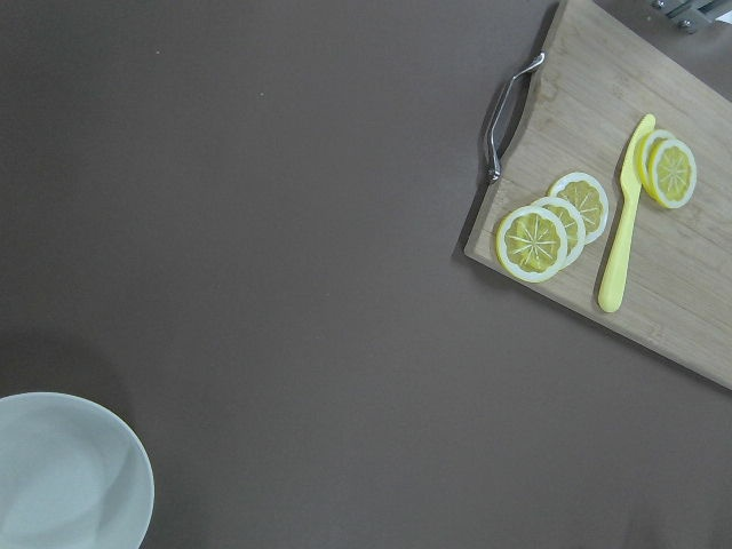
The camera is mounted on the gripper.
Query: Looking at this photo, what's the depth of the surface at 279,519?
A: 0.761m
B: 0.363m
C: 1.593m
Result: B: 0.363m
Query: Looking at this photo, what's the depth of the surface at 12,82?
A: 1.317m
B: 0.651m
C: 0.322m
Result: C: 0.322m
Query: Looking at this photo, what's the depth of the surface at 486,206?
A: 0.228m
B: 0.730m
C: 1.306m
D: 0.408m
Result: D: 0.408m
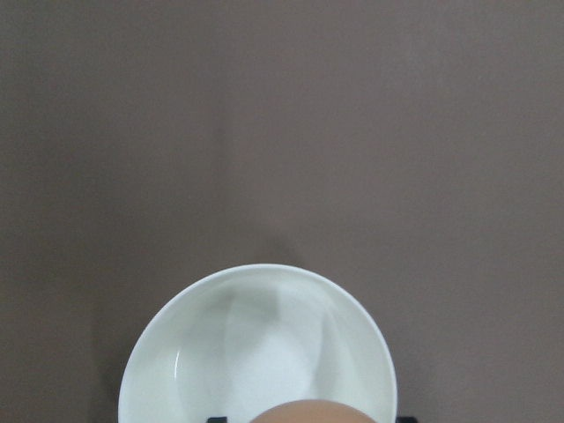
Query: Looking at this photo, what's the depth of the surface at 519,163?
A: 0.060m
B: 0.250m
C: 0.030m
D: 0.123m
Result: B: 0.250m
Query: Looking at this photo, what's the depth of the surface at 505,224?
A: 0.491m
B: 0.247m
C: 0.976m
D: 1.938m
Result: B: 0.247m
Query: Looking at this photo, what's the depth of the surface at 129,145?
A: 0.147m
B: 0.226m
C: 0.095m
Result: B: 0.226m
